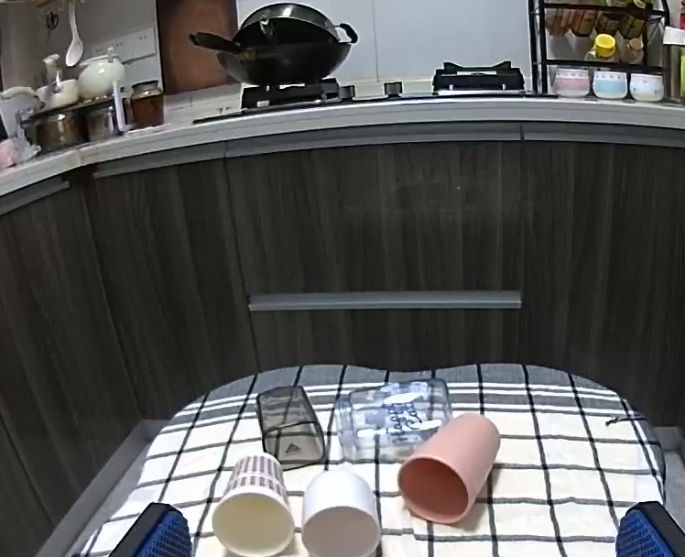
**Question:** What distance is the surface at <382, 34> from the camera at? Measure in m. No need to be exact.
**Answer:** 1.53

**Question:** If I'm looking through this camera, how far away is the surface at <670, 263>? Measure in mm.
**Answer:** 1019

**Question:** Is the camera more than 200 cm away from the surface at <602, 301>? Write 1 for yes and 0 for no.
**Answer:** 0

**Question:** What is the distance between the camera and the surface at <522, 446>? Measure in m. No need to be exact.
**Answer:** 0.58

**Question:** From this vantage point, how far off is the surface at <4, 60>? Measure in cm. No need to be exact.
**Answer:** 162

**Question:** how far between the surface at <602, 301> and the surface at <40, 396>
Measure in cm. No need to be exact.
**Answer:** 121

